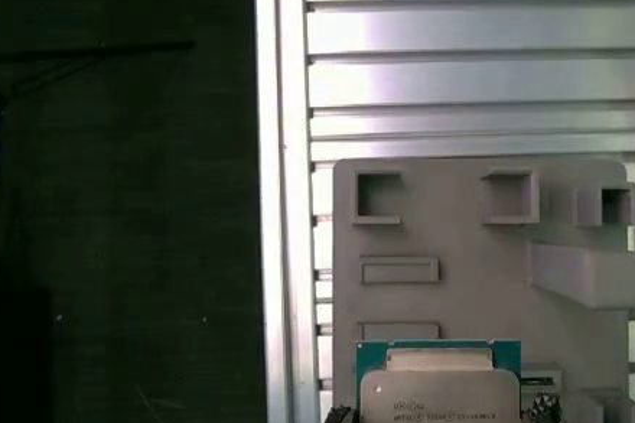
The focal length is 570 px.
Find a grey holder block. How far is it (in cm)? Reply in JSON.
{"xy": [602, 279], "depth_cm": 28.2}
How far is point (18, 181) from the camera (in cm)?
122.8
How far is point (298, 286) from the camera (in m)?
0.421
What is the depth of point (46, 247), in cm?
122.7
